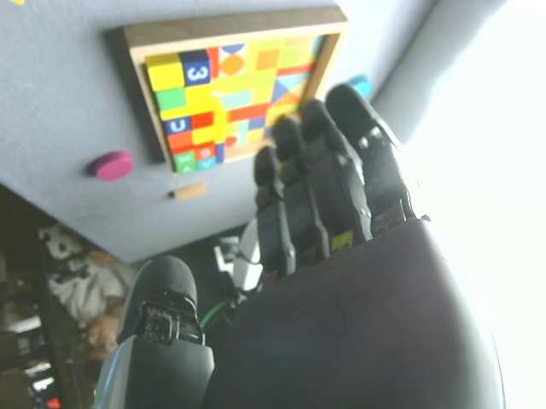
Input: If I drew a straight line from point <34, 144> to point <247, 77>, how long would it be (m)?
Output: 0.228 m
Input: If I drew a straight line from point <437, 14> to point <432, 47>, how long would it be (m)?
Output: 0.043 m
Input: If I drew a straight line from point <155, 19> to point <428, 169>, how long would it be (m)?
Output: 0.556 m
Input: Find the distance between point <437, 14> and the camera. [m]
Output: 0.382 m
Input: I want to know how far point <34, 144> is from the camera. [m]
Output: 0.278 m
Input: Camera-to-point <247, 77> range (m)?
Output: 0.307 m
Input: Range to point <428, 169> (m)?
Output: 0.605 m
